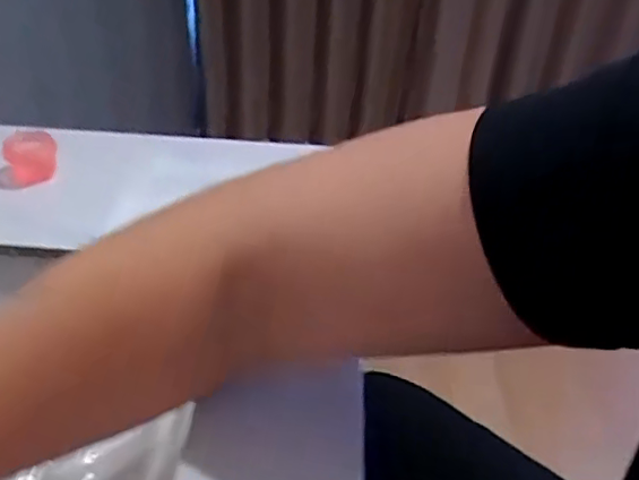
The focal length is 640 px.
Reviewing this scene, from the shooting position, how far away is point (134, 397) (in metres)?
0.311

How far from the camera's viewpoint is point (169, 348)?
0.305 metres

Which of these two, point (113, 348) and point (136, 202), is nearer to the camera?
point (113, 348)

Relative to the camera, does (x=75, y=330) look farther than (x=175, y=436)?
No

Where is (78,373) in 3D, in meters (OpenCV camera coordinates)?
(-0.116, 0.064, 0.303)

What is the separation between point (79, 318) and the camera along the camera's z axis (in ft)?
0.976

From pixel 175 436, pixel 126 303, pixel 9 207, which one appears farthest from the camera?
pixel 9 207

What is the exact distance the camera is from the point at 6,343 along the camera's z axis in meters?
0.296

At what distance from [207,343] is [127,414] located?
56 mm

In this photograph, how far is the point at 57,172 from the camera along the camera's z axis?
0.521 m

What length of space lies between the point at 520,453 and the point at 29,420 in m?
0.516

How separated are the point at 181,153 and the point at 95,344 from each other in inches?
11.68

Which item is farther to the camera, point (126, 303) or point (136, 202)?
point (136, 202)

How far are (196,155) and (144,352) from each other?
0.295m

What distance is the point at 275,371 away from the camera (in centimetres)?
31.2

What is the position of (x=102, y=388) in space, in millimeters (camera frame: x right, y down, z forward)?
(-106, 72, 308)

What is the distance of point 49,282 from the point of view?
29.4 centimetres

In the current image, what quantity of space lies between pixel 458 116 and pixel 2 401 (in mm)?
247

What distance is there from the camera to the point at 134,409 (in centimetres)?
31.3

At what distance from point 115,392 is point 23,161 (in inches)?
11.23

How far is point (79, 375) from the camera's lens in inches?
11.95

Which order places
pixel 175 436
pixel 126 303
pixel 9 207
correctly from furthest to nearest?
1. pixel 9 207
2. pixel 175 436
3. pixel 126 303

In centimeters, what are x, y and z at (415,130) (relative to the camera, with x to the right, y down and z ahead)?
(4.1, -4.7, 27.8)
